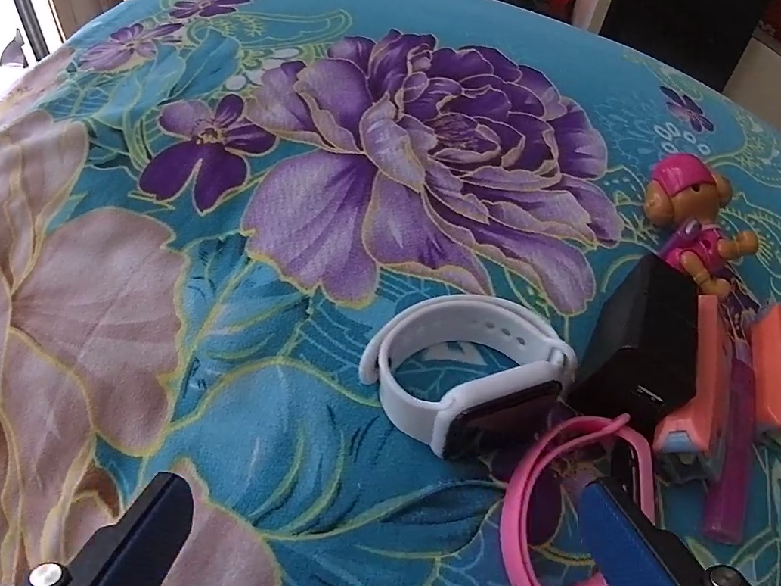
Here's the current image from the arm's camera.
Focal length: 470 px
Assuming grippers parked at each side edge of the image and the closer one picks things up, will the right gripper pick up the floral cloth seen at column 153, row 260?
A) no
B) yes
Answer: A
Cutting the print down the middle and keeping only the right piece, would you still have most of the floral cloth seen at column 153, row 260?
A) yes
B) no
Answer: B
